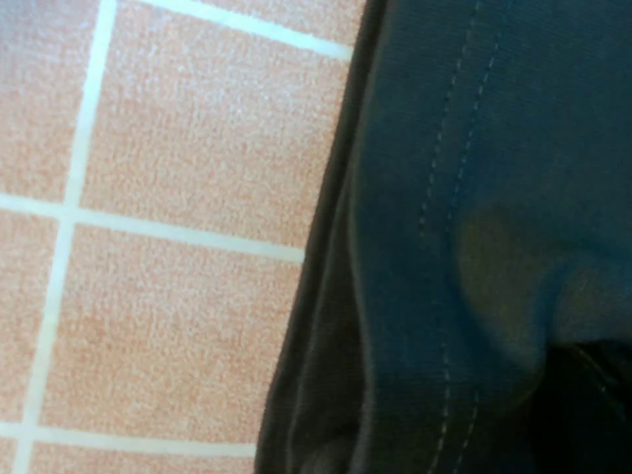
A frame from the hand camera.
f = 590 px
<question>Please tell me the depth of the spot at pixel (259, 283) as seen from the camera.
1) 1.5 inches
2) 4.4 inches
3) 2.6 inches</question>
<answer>2) 4.4 inches</answer>
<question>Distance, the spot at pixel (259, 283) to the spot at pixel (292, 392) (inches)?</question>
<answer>0.8 inches</answer>
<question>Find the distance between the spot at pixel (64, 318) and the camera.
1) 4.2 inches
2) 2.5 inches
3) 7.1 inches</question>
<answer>1) 4.2 inches</answer>
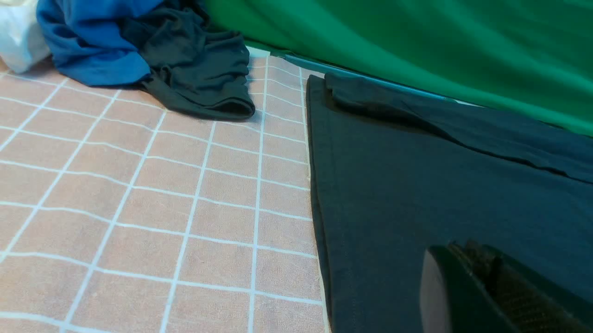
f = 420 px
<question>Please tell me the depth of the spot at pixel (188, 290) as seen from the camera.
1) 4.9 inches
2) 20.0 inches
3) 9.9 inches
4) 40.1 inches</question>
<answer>3) 9.9 inches</answer>
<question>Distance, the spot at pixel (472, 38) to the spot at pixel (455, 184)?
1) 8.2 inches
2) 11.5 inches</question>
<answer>2) 11.5 inches</answer>
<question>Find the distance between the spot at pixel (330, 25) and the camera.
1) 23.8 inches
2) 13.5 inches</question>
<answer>1) 23.8 inches</answer>
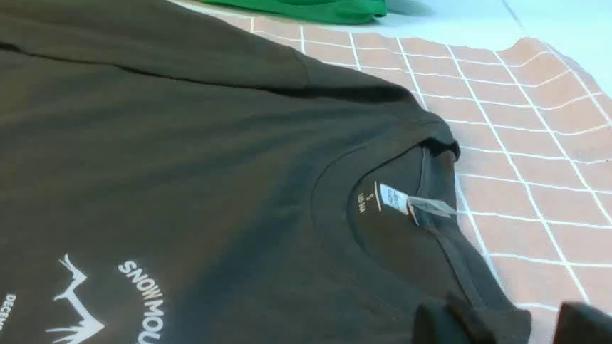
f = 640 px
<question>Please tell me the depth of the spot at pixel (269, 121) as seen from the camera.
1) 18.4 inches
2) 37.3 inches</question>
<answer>1) 18.4 inches</answer>
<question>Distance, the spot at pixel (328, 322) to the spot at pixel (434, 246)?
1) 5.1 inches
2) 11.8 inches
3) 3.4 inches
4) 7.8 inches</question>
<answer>3) 3.4 inches</answer>
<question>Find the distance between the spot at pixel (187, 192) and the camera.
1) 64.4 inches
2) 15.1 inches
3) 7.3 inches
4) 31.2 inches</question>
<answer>2) 15.1 inches</answer>
